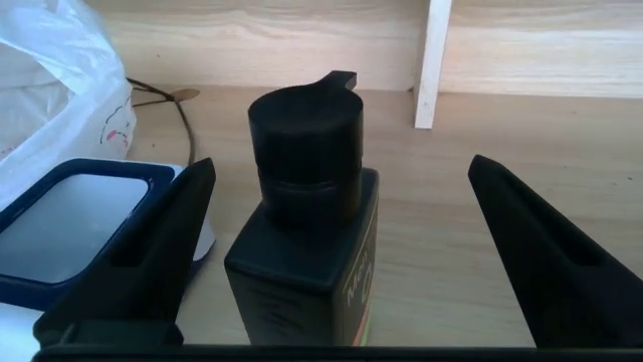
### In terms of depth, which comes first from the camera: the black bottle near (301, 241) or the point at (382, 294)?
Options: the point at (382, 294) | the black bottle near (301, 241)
the black bottle near (301, 241)

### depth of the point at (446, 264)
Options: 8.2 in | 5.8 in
8.2 in

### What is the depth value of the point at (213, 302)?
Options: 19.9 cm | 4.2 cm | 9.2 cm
19.9 cm

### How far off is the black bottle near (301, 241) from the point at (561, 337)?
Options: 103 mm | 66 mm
66 mm

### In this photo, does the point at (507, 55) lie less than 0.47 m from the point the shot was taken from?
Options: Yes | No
Yes

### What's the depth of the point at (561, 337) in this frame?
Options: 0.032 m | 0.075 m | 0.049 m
0.075 m

